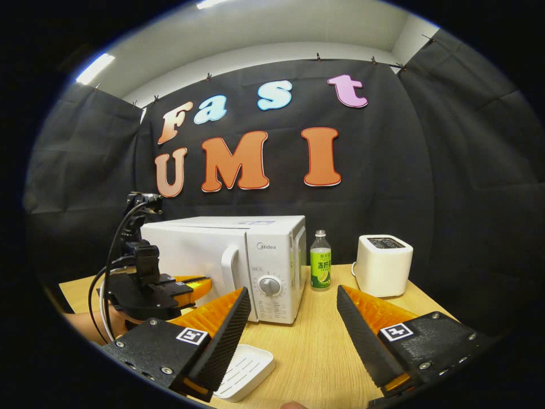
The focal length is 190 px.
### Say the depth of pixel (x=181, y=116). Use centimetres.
89.9cm

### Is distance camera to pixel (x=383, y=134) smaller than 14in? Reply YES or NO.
NO

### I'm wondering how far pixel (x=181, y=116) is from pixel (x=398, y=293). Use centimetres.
139.6cm

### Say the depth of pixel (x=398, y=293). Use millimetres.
329mm

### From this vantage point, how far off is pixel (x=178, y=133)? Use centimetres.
89.6cm

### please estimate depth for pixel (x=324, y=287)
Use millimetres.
476mm

